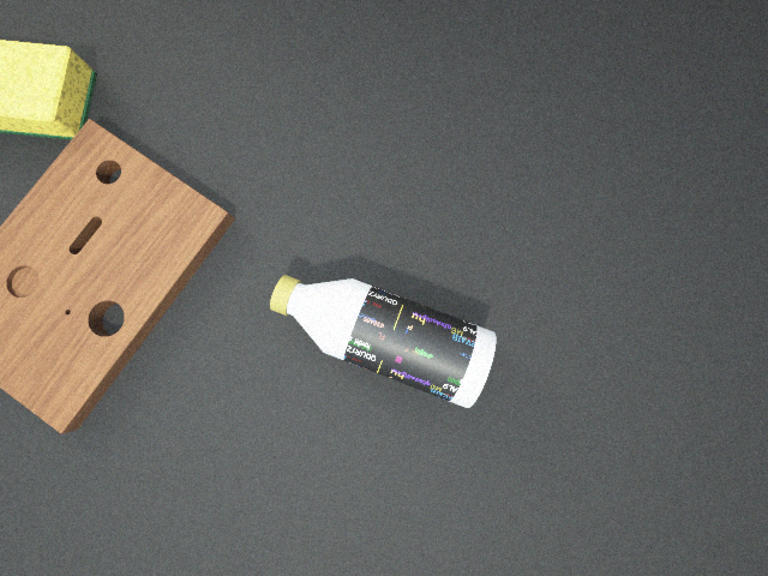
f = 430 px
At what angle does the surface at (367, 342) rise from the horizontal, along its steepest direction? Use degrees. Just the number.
22
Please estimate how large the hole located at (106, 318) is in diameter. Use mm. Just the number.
30
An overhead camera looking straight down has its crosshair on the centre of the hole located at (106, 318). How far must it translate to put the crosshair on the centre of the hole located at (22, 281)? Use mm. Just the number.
78
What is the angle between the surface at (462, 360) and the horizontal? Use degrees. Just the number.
1
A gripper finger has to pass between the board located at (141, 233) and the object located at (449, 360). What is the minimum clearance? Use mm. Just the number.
77
